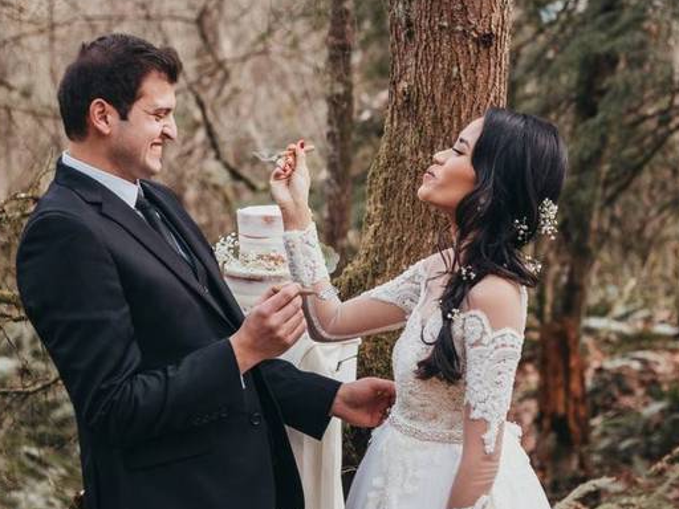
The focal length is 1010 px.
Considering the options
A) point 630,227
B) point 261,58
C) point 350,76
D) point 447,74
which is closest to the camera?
point 447,74

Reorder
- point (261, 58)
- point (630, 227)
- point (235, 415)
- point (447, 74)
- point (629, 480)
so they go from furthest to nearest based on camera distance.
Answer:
point (261, 58) > point (630, 227) > point (629, 480) > point (447, 74) > point (235, 415)

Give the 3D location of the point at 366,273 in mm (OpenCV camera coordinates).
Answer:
(111, 77, 4089)

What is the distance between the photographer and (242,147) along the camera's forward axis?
1185 cm

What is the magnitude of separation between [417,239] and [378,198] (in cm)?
26

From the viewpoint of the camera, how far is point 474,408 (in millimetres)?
2821

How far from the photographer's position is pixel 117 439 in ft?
9.02

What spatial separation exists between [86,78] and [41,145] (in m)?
6.06

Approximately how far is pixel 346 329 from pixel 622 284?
13.1 metres

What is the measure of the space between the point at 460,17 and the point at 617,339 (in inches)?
401

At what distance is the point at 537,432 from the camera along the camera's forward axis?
9966 millimetres

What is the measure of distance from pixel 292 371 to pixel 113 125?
3.40 ft

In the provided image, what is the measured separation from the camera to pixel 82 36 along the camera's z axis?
11.1m

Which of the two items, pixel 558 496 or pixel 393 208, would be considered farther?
pixel 558 496

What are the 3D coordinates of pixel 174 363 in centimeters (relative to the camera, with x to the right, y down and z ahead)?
(-47, 31, 294)

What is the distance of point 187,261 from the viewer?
125 inches

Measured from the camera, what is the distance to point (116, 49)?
292cm

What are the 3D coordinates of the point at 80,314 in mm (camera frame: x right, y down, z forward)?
(-680, 158, 2721)

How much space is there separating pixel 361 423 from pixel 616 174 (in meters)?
6.30

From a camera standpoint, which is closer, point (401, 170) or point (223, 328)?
point (223, 328)

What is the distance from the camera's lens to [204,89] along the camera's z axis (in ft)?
36.4

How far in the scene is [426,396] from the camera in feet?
10.2

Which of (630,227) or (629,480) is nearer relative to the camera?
(629,480)
